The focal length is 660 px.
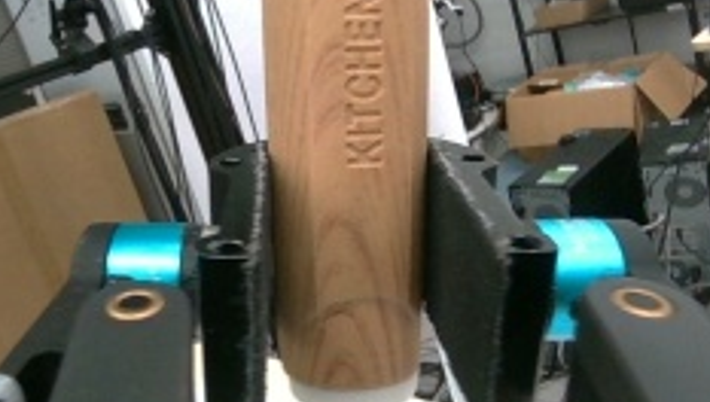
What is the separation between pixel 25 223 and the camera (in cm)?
189.6

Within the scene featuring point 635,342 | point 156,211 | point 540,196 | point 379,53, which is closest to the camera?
point 635,342

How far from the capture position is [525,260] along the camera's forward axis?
76 millimetres

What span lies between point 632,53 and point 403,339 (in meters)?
3.070

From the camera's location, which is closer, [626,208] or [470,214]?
[470,214]

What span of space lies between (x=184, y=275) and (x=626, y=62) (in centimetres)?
286.2

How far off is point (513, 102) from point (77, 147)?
1.630 metres

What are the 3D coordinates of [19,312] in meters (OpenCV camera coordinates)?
(-1.005, 0.335, 1.895)

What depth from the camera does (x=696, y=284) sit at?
1658mm

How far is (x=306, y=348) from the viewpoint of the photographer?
0.100 meters

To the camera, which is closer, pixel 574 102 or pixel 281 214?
pixel 281 214

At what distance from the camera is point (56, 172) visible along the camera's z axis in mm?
1964

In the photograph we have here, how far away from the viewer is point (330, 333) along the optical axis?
0.321 feet

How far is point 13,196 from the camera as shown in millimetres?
1871

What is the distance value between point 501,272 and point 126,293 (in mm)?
41

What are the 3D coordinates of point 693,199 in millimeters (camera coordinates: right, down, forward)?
(786, -7, 1656)

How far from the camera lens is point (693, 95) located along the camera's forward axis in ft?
8.277

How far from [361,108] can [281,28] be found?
0.054 feet

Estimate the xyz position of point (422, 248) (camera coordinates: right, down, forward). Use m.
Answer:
(0.010, 0.007, 0.102)

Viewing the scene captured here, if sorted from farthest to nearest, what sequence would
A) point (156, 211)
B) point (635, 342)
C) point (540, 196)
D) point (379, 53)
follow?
1. point (156, 211)
2. point (540, 196)
3. point (379, 53)
4. point (635, 342)

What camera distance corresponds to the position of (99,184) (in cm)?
206.6

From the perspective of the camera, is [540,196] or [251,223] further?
[540,196]

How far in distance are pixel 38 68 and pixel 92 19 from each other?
171 millimetres
